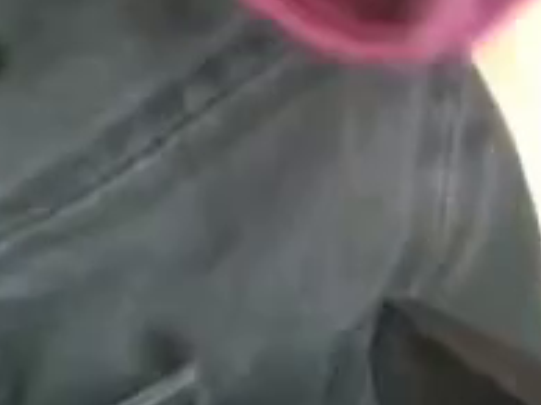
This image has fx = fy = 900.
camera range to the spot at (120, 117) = 14.4 centimetres
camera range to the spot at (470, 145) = 16.0 centimetres
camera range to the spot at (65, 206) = 14.6 centimetres
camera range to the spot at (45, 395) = 15.7 centimetres
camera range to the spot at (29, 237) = 14.6 centimetres
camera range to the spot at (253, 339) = 16.2 centimetres
